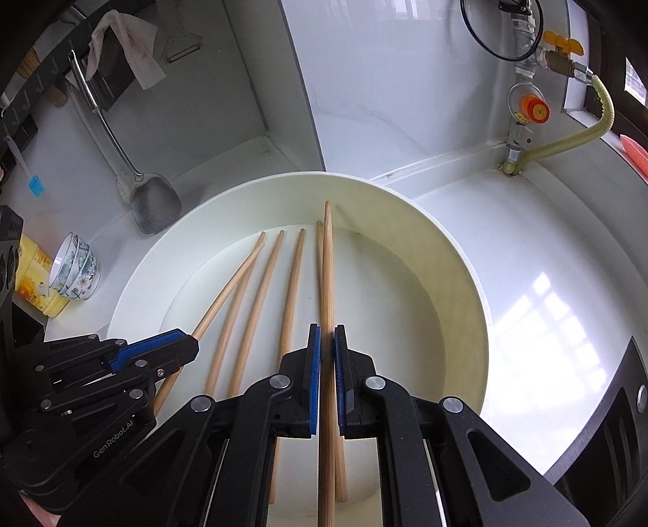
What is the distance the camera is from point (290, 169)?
320mm

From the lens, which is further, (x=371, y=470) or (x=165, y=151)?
(x=165, y=151)

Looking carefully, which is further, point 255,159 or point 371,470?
point 255,159

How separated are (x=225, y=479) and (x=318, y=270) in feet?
0.600

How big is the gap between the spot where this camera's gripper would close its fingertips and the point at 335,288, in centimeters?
7.8

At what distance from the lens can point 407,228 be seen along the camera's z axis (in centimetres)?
17.7

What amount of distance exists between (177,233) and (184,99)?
0.272 m

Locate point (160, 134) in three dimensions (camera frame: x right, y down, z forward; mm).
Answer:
(-282, -242, 305)

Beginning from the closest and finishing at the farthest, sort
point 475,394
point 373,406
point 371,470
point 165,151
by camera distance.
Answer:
1. point 373,406
2. point 475,394
3. point 371,470
4. point 165,151

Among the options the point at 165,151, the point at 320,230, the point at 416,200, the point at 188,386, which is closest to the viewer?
the point at 188,386

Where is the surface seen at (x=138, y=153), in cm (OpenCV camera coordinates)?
(-32.6, -21.5, 30.3)

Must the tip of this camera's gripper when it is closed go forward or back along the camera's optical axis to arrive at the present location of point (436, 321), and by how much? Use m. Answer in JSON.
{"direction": "forward", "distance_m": 0.041}

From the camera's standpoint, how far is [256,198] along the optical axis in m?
0.225

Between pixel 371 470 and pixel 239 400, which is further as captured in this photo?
pixel 371 470

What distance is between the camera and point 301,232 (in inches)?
9.40

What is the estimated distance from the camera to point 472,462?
41 millimetres

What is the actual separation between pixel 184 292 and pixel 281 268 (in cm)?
11.1

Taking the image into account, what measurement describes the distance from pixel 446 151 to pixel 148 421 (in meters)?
0.365

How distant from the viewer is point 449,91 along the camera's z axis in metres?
0.188

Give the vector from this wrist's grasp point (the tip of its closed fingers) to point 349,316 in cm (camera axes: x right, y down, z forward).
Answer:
(1.7, -0.6, 5.7)

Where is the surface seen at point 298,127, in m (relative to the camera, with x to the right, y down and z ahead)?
(-0.027, -0.152, 0.220)

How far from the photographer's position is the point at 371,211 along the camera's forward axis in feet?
0.650

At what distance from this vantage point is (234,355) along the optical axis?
18.3cm

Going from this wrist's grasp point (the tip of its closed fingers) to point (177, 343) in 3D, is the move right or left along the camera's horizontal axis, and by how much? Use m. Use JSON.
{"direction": "left", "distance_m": 0.091}

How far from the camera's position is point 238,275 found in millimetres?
220

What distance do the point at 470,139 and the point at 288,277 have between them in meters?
0.291

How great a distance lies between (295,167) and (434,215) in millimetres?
181
